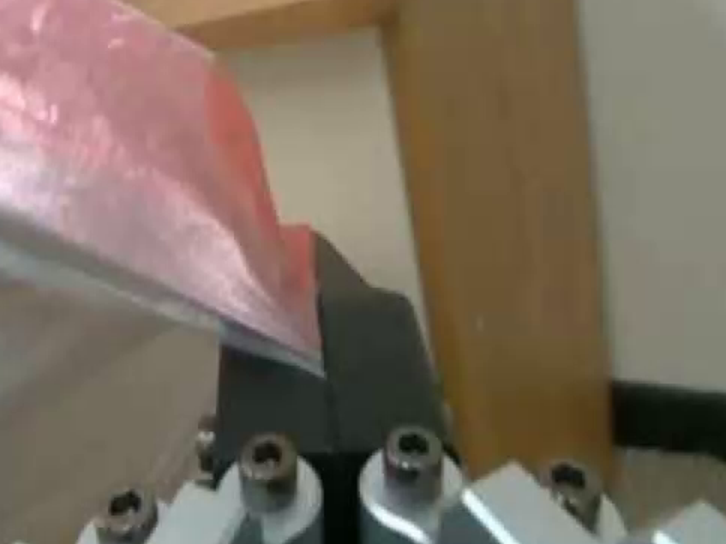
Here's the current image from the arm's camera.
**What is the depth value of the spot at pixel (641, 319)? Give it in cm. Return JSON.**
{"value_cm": 69.4}

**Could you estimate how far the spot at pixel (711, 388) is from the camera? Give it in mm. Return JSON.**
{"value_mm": 696}

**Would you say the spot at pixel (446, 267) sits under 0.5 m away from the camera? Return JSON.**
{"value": true}

